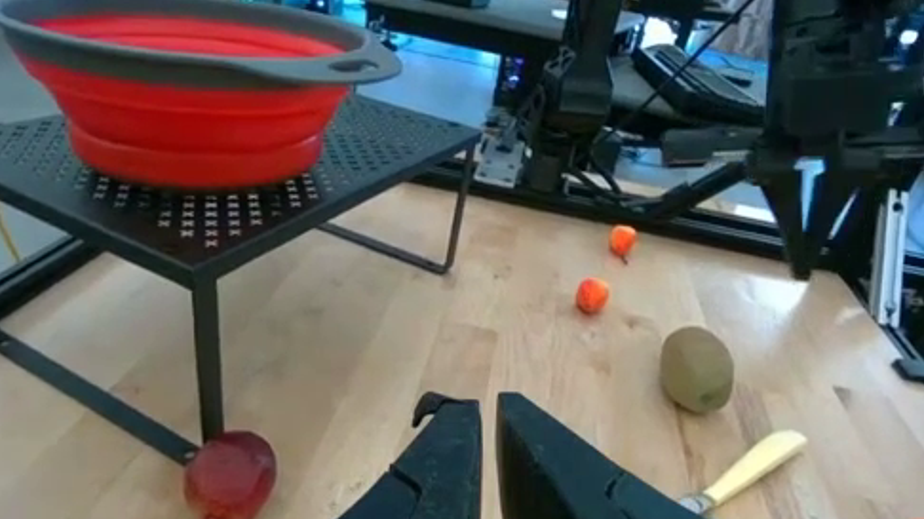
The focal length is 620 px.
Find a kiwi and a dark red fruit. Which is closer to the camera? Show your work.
Kiwi: pixel (694, 364), depth ≈ 44.8 cm
Dark red fruit: pixel (234, 468), depth ≈ 30.7 cm
Depths: 30.7 < 44.8
Closer to the camera: dark red fruit
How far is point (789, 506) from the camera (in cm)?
39.0
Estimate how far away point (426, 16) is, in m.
1.191
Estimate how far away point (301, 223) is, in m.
0.335
